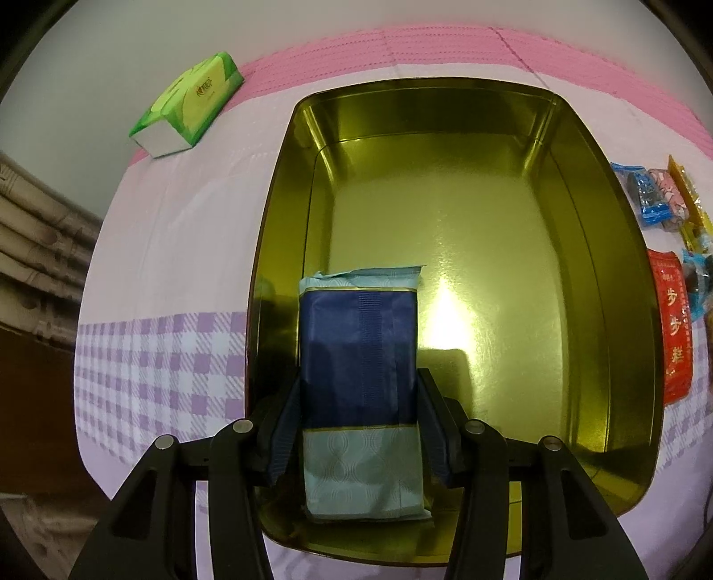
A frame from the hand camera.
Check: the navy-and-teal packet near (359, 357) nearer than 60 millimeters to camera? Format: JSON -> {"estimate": false}
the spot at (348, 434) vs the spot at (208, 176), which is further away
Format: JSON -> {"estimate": "spot at (208, 176)"}
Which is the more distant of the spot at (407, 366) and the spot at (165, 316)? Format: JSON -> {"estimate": "spot at (165, 316)"}
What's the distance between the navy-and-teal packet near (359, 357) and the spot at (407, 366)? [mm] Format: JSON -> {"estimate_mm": 20}
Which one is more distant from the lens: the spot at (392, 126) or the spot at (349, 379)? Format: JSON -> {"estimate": "spot at (392, 126)"}
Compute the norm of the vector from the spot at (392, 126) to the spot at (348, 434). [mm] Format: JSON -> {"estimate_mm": 181}
